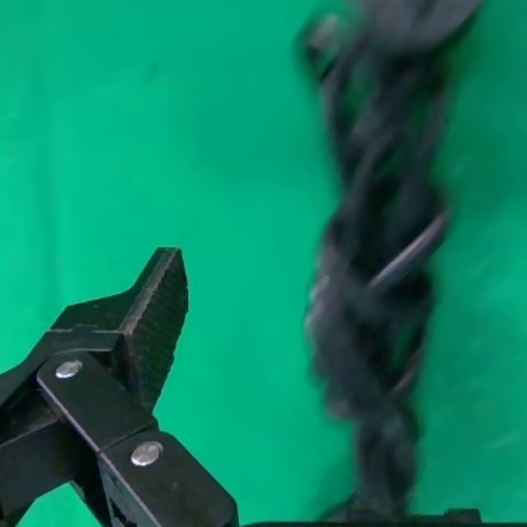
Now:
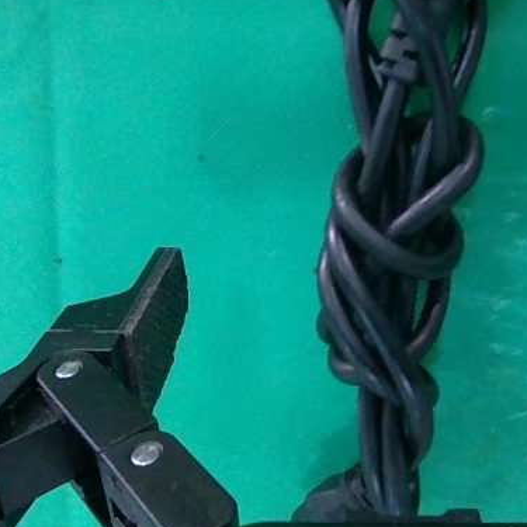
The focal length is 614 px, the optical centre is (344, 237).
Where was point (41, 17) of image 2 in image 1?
[40, 90]
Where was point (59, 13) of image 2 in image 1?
[57, 86]
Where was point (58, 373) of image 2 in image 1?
on the gripper
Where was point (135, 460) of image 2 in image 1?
on the gripper
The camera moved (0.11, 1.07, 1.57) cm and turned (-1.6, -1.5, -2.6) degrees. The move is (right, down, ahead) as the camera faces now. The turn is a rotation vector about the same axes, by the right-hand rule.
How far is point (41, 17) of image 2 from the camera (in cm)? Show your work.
Same point in image 1: (40, 90)
Lens distortion: small
Corrected for the turn = (40, 90) rotated by (1.6, 1.5, 2.6) degrees = (65, 60)
Shift in y = 60 - 17 = 43 px
Pixels from centre = 60 - 237 = -177 px
Depth = (focal length × move down - pixels from centre × move ahead) / shift = (614 × 1.07 - (-177) × 1.57) / 43 = (656.98 - (-277.89)) / 43 = 934.87 / 43 = 21.7 cm
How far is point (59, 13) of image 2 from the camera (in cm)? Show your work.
Same point in image 1: (57, 86)
Lens distortion: small
Corrected for the turn = (57, 86) rotated by (1.6, 1.5, 2.6) degrees = (82, 57)
Shift in y = 57 - 13 = 44 px
Pixels from centre = 57 - 237 = -180 px
Depth = (focal length × move down - pixels from centre × move ahead) / shift = (614 × 1.07 - (-180) × 1.57) / 44 = (656.98 - (-282.6)) / 44 = 939.58 / 44 = 21.4 cm
